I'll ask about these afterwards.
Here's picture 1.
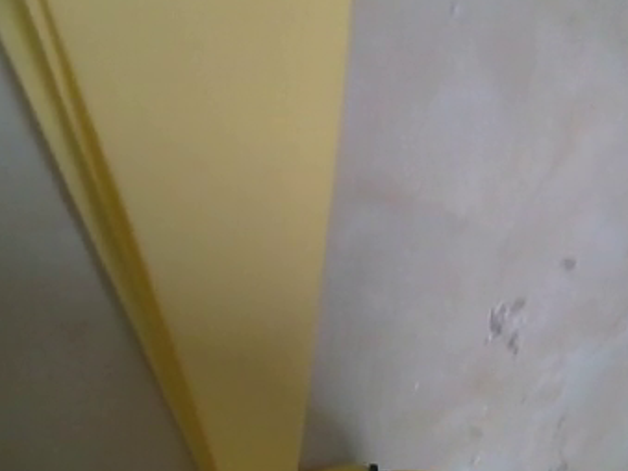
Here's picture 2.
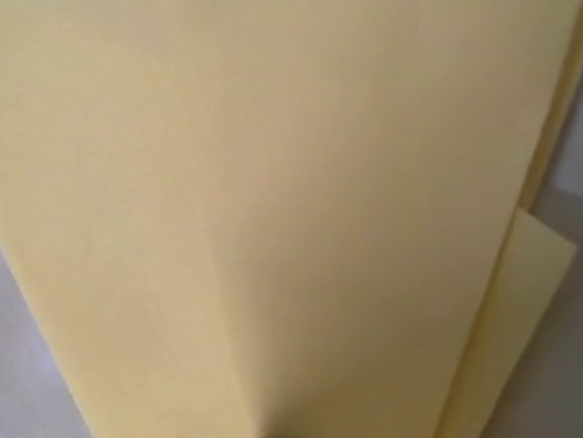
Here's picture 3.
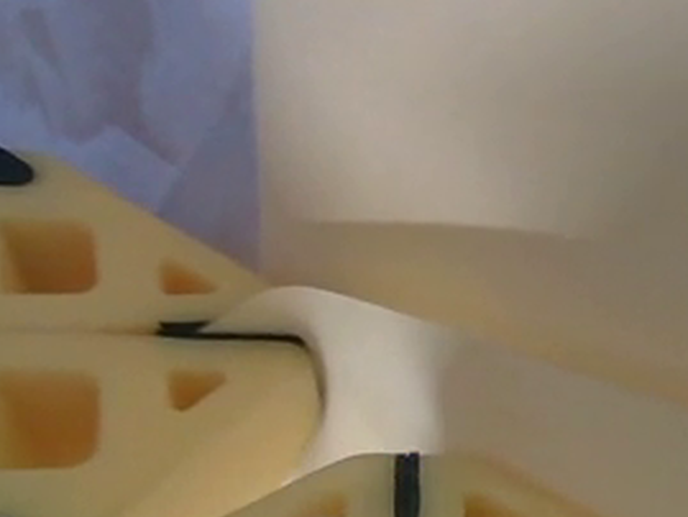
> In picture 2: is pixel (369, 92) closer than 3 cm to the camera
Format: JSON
{"answer": false}
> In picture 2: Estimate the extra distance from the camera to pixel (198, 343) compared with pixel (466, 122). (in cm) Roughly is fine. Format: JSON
{"answer_cm": 3}
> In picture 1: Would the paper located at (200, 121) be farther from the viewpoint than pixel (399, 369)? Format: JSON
{"answer": false}
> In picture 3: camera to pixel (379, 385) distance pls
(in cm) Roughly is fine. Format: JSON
{"answer_cm": 11}
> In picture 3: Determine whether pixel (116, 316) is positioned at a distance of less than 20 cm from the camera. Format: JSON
{"answer": true}
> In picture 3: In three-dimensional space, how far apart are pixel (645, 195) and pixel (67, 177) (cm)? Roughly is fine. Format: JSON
{"answer_cm": 7}
